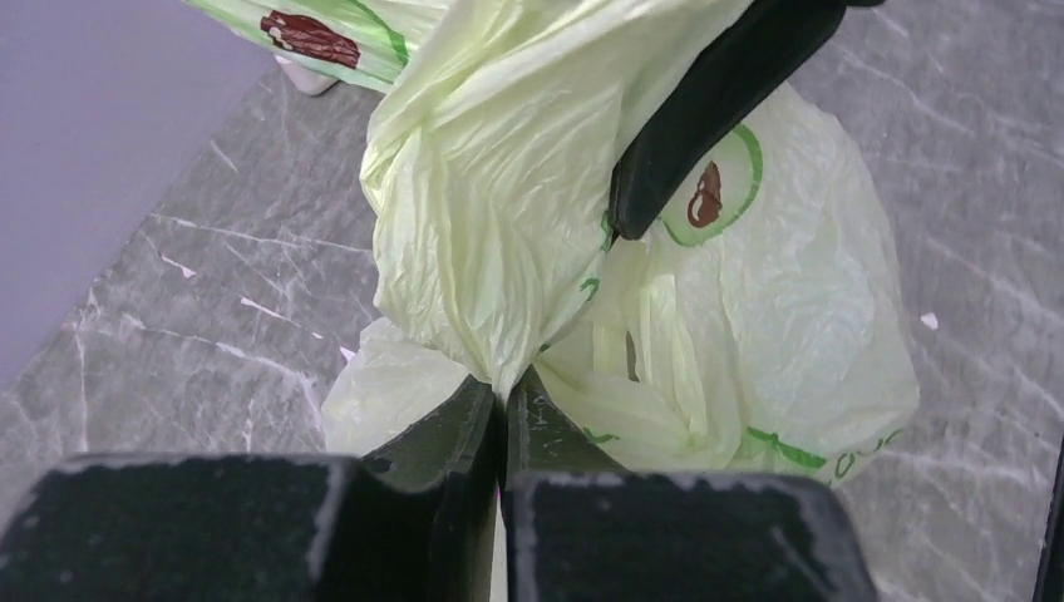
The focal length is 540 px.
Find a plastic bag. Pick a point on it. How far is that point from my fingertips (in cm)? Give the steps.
Where the fingertips would meet: at (508, 368), depth: about 14.9 cm
Plastic bag: at (537, 80), depth: about 11.3 cm
Forward = object depth - fingertip depth = 11.3 - 14.9 = -3.6 cm
Right of the fingertips: about 0.8 cm
Down from the fingertips: about -6.4 cm
Distance = sqrt(forward^2 + right^2 + down^2) = sqrt((-3.6)^2 + 0.8^2 + (-6.4)^2) = 7.4 cm
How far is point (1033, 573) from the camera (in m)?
0.270
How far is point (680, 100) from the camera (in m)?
0.128
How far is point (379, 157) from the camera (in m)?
0.118
